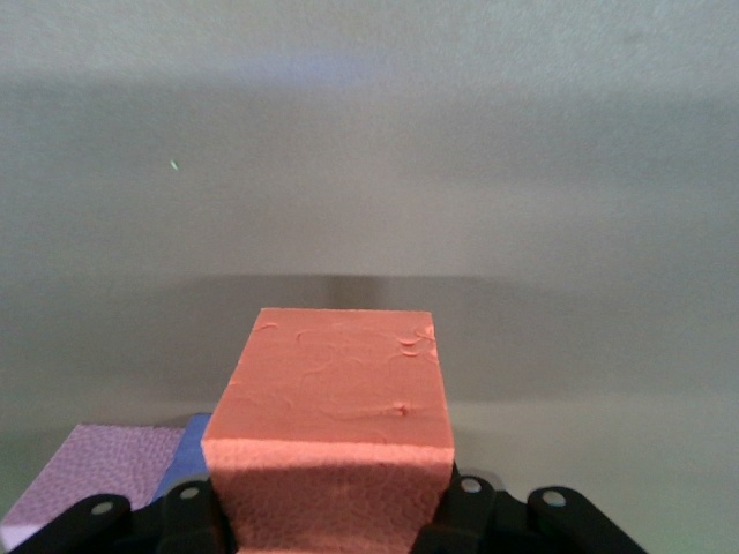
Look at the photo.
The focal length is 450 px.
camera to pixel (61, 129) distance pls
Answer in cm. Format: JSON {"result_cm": 17.2}
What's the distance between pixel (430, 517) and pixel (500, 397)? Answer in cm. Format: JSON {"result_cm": 13.8}
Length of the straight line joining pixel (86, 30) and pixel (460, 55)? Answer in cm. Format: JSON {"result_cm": 13.4}
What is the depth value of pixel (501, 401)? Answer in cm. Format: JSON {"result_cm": 23.8}
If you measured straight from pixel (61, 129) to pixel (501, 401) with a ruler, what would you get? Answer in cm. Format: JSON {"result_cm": 23.6}
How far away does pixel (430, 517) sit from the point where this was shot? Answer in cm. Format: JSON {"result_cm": 11.0}
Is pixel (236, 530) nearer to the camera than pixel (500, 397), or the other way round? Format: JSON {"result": "pixel (236, 530)"}
